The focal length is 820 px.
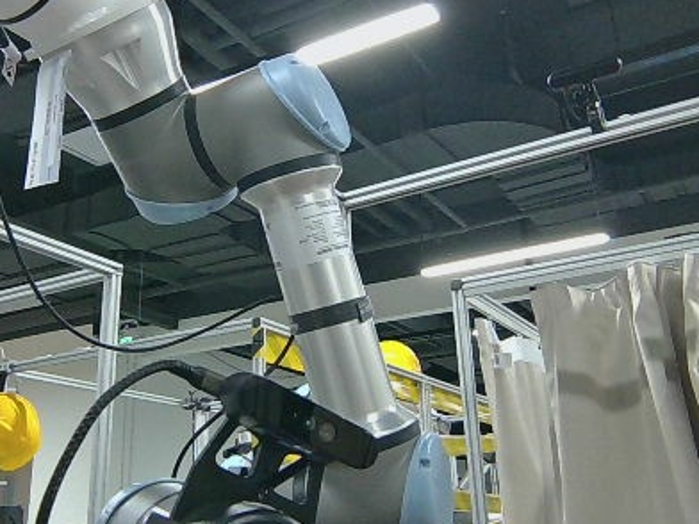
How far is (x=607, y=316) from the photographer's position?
6.494 ft

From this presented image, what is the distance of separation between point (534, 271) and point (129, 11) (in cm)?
146.0

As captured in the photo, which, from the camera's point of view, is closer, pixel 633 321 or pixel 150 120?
pixel 150 120

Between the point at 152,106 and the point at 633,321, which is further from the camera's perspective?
the point at 633,321

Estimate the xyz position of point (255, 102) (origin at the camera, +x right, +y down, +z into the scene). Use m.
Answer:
(-0.098, -0.167, 0.848)

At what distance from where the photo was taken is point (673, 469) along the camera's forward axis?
1771 millimetres

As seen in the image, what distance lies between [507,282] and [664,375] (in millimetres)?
433

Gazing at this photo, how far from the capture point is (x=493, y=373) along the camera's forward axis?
2.338 meters

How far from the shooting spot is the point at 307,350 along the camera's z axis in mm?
852

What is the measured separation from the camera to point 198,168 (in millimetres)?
875

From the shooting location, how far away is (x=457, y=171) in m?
1.558

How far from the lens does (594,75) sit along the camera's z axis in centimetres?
144.9

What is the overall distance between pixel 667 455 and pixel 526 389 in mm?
588

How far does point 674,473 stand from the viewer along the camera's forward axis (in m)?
1.767

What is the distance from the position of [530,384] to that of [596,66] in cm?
113.9

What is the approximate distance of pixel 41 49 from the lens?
2.602ft

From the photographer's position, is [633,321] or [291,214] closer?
[291,214]

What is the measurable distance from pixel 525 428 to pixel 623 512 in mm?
462

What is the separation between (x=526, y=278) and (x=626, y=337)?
0.276 m

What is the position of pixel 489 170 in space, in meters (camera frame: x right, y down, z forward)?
(0.257, -0.170, 1.538)

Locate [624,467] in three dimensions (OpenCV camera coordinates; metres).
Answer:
(0.601, 0.450, 1.886)
